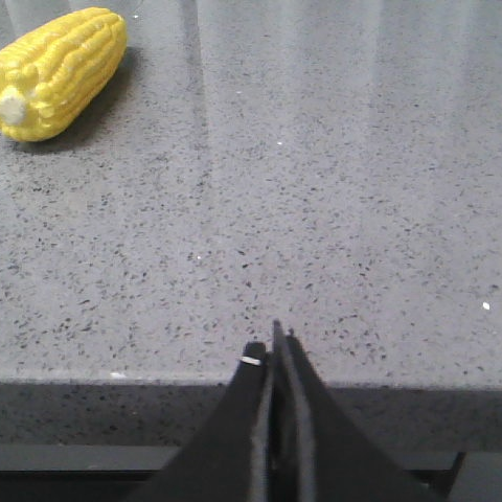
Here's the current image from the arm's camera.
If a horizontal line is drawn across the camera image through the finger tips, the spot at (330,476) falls below it.
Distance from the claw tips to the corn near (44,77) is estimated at 22.2 centimetres.
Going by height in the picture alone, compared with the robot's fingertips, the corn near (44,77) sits higher.
